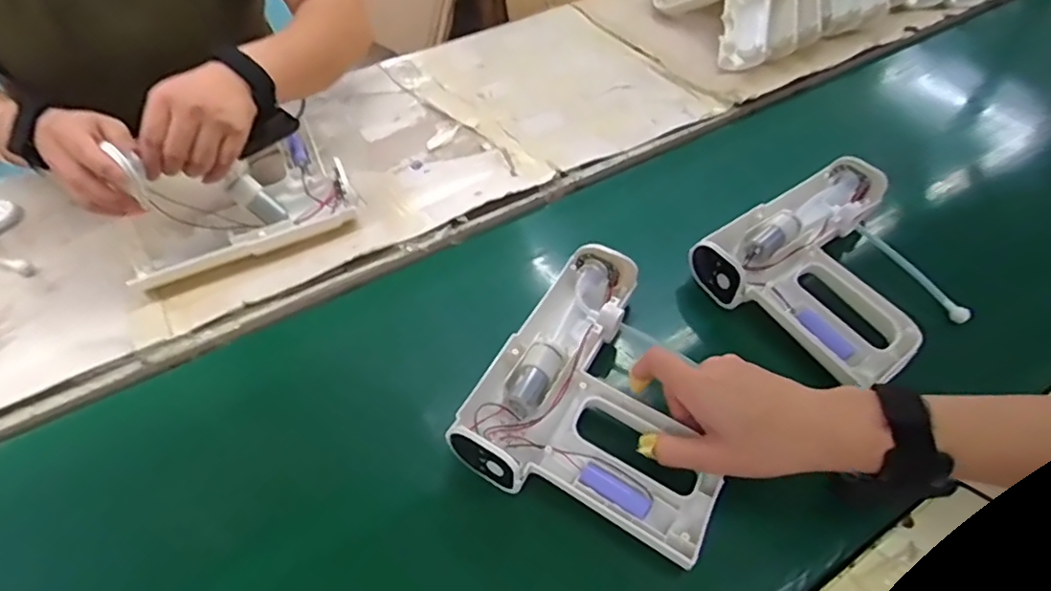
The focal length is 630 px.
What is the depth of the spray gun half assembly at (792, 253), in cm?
55.8
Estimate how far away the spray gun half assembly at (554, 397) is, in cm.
47.3
